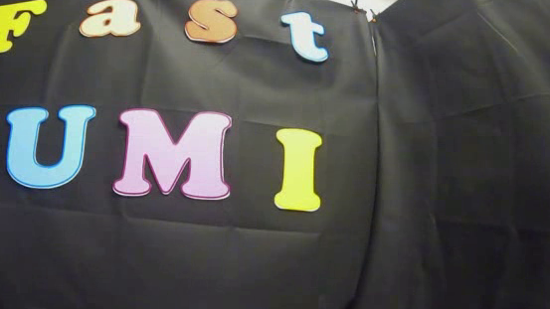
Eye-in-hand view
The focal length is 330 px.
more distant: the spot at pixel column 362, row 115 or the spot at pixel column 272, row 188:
The spot at pixel column 362, row 115.
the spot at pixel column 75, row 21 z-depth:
1.021 meters.
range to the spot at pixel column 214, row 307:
0.840 meters.
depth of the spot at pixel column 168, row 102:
0.996 meters.
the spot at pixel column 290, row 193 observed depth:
1.023 meters.
